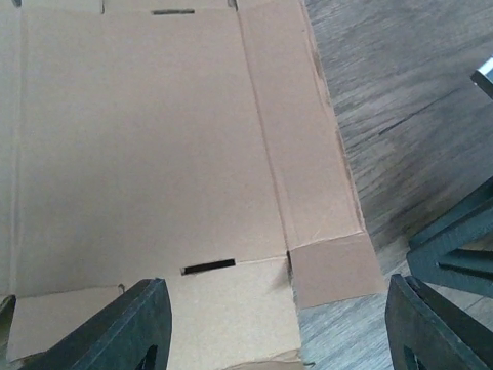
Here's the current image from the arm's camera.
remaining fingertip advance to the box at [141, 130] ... 151 millimetres
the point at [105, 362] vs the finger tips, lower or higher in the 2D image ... lower
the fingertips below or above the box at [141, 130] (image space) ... below
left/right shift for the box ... 81 millimetres left
